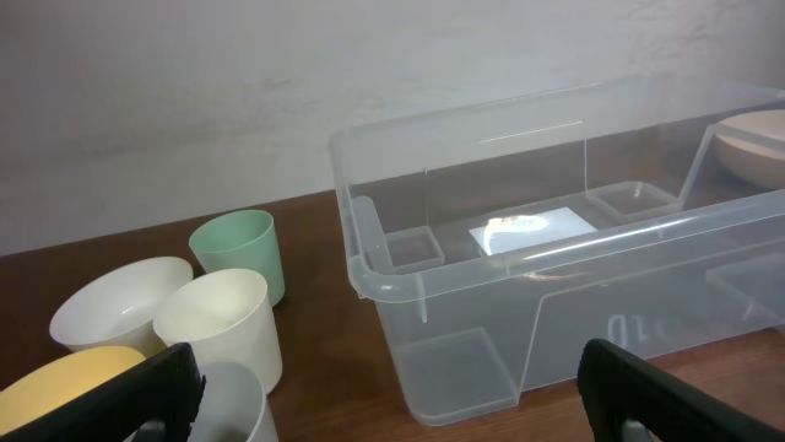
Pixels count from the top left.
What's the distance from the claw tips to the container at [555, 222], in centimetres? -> Distance from the claw tips to the container at [555, 222] is estimated at 40 centimetres.
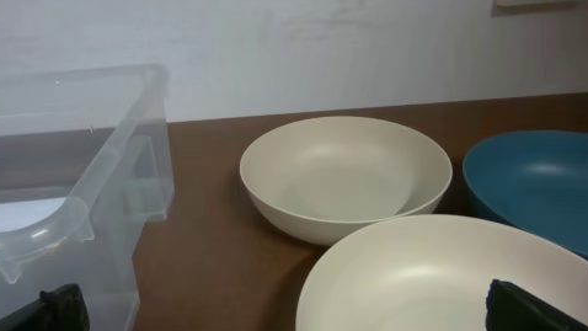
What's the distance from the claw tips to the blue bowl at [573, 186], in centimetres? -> Distance from the claw tips to the blue bowl at [573, 186] is estimated at 43 centimetres.
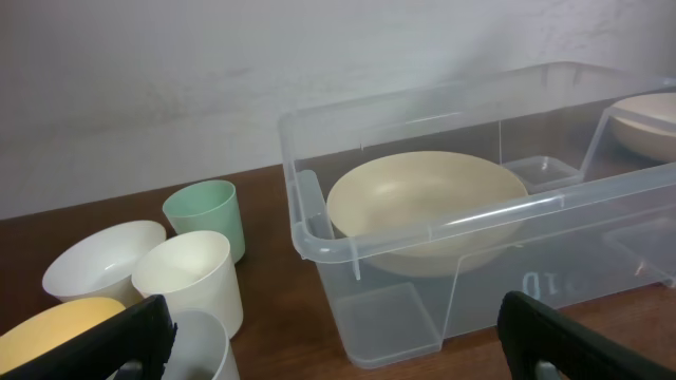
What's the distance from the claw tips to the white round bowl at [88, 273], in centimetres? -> Distance from the claw tips to the white round bowl at [88, 273] is estimated at 42 centimetres.
